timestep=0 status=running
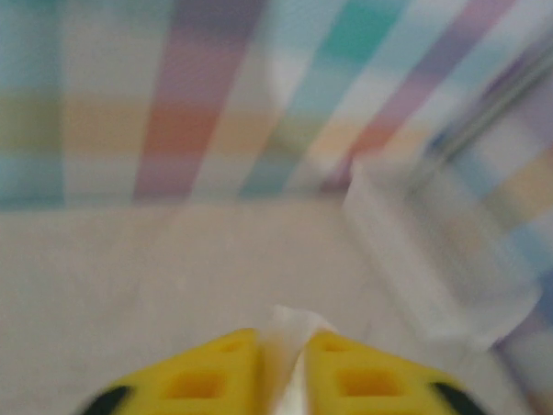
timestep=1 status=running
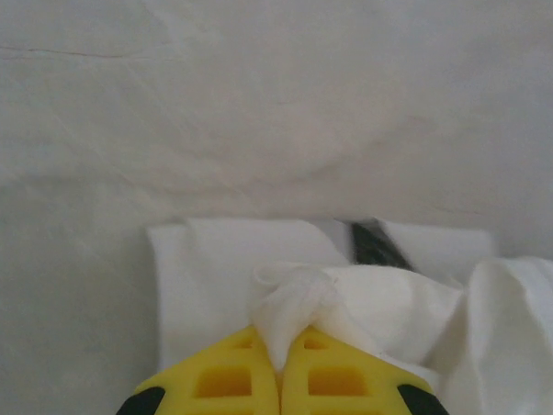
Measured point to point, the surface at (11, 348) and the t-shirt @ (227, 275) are 77 mm apart.
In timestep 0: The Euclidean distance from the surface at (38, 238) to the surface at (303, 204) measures 407 mm.
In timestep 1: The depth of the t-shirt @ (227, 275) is 153 mm.
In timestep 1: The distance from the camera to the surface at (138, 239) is 135 mm.
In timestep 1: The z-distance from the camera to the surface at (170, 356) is 139 mm.
